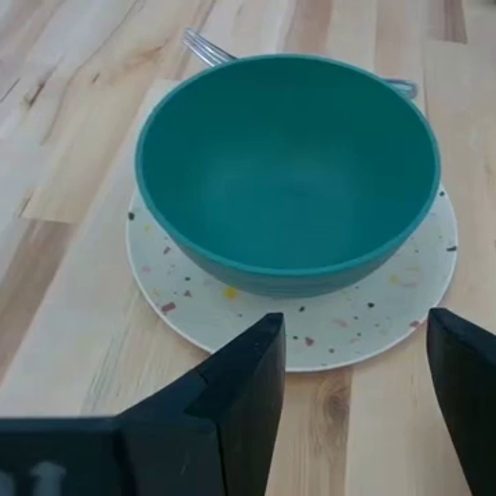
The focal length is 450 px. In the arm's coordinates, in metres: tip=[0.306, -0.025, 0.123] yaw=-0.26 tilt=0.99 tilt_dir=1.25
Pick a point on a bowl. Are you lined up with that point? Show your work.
Bowl: pixel (290, 166)
Where the gripper would land if lowered vertically: (310, 452)
Gap right in the picture ≈ -0.017 m
Gap up in the picture ≈ 0.167 m
Picture right, in the arm's axes = (cos(yaw), sin(yaw)) = (cos(-0.26), sin(-0.26)) = (0.966, -0.257)
Picture up, in the arm's axes = (-sin(yaw), cos(yaw)) = (0.257, 0.966)
Move = gap right × picture right + gap up × picture up = -0.017 × (0.966, -0.257) + 0.167 × (0.257, 0.966) = (0.026, 0.166) m
Goal = tip + move = (0.306, -0.025) + (0.026, 0.166) = (0.332, 0.141) m
Distance to move = √(0.026² + 0.166²) = 0.168 m
Lined up (within 0.02 m)? 0.168 ≥ 0.02, so no
